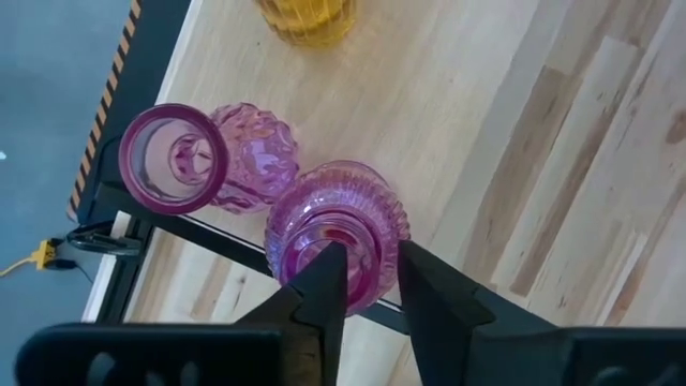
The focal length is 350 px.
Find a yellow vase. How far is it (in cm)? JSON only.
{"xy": [311, 21], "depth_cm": 17.8}
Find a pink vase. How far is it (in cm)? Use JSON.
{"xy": [206, 172], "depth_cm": 12.2}
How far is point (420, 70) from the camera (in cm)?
21.7
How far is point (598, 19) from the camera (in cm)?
34.8
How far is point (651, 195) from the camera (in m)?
0.361
